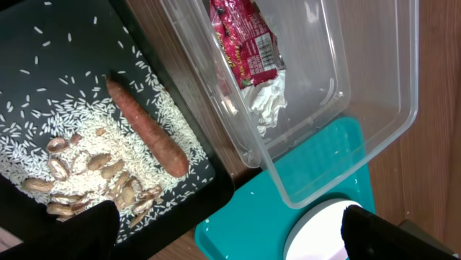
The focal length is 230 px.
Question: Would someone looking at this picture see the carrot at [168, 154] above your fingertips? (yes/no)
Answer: Yes

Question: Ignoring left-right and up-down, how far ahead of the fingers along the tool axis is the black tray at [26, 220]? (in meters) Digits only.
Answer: 0.094

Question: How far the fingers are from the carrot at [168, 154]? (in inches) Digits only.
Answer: 6.5

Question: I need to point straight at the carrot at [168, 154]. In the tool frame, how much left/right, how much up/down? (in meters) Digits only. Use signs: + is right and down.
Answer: [-0.065, 0.058]

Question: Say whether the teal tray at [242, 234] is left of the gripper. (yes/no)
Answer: No

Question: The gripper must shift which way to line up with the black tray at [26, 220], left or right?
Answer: left

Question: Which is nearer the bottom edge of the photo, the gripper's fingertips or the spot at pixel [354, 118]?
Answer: The gripper's fingertips

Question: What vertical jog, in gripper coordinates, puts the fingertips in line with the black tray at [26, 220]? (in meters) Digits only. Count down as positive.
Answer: 0.106

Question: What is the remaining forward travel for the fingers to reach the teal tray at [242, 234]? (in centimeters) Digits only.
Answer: 18.6

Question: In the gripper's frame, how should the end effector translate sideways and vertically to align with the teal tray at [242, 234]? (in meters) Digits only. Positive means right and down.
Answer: [0.018, 0.234]

